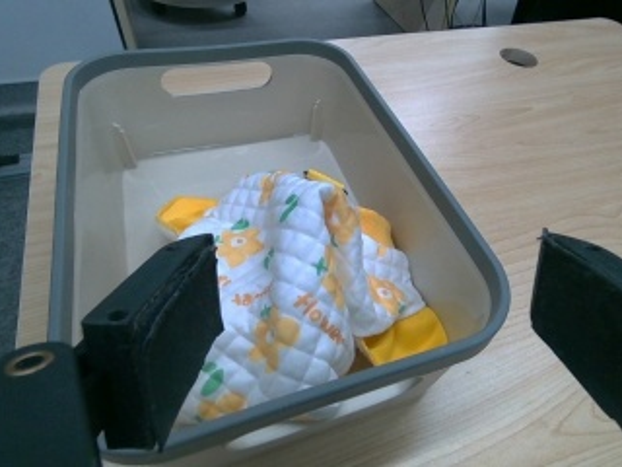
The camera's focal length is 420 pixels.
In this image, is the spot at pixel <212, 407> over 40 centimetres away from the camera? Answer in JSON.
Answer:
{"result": false}
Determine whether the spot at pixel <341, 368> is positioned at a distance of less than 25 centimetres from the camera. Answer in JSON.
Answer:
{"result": true}
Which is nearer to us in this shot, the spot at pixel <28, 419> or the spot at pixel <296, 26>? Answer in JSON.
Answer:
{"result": "spot at pixel <28, 419>"}
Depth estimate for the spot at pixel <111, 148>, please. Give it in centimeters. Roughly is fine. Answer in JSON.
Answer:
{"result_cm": 32}
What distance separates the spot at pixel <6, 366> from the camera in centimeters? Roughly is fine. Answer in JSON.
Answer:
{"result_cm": 6}
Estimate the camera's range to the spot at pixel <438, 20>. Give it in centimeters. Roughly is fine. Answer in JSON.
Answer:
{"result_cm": 190}
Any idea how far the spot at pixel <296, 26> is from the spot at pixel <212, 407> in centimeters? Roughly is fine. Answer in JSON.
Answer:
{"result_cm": 204}
